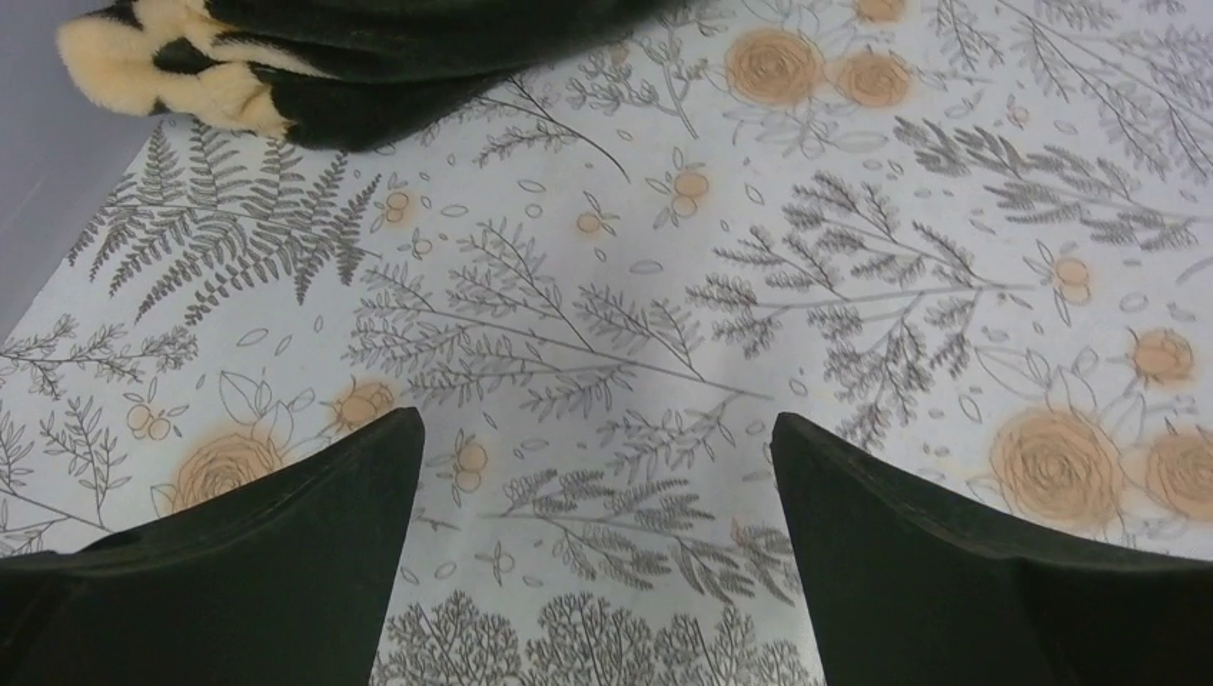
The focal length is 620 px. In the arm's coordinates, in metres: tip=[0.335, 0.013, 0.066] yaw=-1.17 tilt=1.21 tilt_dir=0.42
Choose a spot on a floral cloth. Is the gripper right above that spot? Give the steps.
Floral cloth: at (840, 213)
Going straight down, the gripper lands at: (614, 465)
Error right in the image ≈ 0.085 m
Error up in the image ≈ 0.092 m
Image right, in the arm's axes = (cos(yaw), sin(yaw)) = (cos(-1.17), sin(-1.17)) = (0.390, -0.921)
Image up, in the arm's axes = (-sin(yaw), cos(yaw)) = (0.921, 0.390)
Move = error right × image right + error up × image up = 0.085 × (0.390, -0.921) + 0.092 × (0.921, 0.390) = (0.118, -0.042) m
Target = tip + move = (0.335, 0.013) + (0.118, -0.042) = (0.453, -0.029) m
Distance to move = √(0.118² + (-0.042)²) = 0.125 m
Lined up (within 0.02 m)? 0.125 ≥ 0.02, so no
